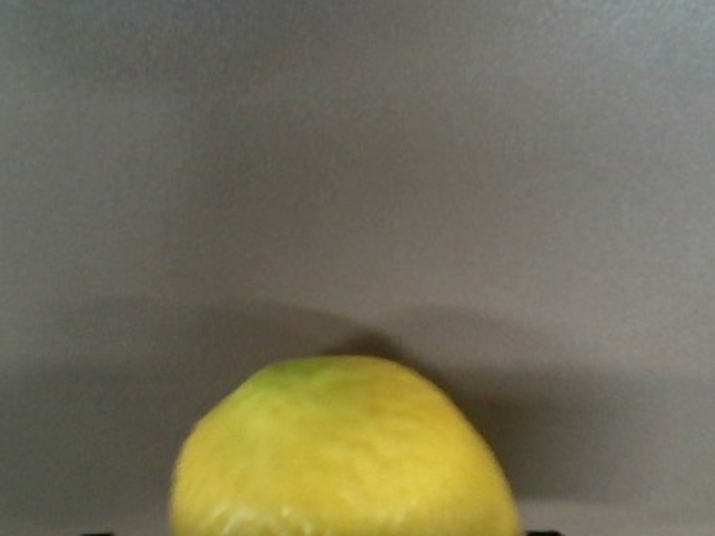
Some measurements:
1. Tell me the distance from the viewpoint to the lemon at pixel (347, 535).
120 millimeters
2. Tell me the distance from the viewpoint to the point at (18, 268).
157 millimeters
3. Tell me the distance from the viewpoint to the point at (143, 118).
142 millimeters
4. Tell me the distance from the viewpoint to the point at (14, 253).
156 millimeters
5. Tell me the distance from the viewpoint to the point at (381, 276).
151 millimeters
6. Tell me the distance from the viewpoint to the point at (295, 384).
138 millimeters
